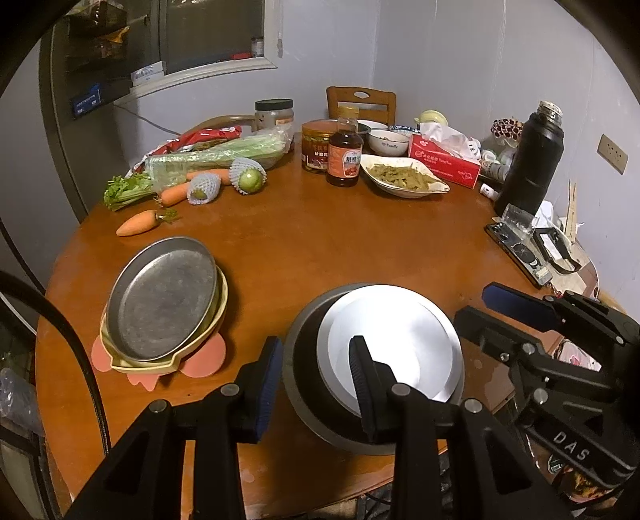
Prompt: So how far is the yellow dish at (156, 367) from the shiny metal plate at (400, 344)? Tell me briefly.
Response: Looks like 197 millimetres.

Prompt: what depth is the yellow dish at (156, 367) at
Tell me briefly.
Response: Maybe 150 millimetres.

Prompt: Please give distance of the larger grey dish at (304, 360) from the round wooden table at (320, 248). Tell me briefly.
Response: 175 millimetres or so.

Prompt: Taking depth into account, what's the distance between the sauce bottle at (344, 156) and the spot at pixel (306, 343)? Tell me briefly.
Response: Looks like 333 millimetres.

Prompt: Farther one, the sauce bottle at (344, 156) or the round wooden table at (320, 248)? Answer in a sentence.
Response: My answer is the sauce bottle.

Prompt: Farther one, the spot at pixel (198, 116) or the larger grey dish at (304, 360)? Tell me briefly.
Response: The spot at pixel (198, 116).

